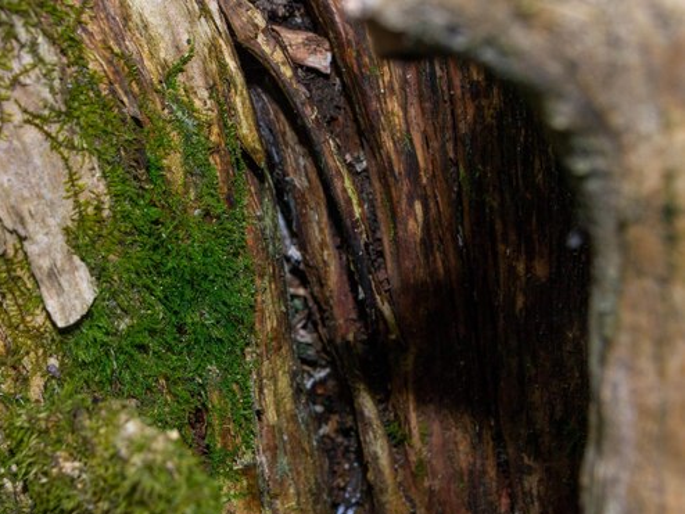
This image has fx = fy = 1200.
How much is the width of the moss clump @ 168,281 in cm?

7.6 cm.

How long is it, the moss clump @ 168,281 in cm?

16.0 cm.

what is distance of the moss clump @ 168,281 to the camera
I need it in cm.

47.1 cm.

